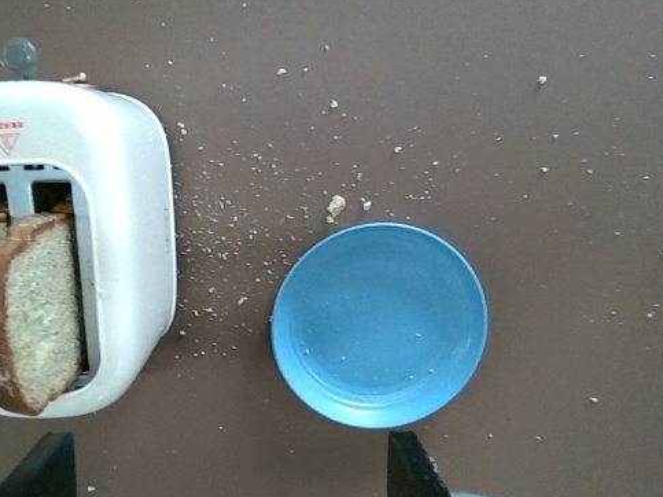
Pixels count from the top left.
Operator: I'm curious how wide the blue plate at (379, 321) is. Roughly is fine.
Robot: It measures about 20 centimetres.
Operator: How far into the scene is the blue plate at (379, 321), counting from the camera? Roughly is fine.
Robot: Looks like 50 centimetres.
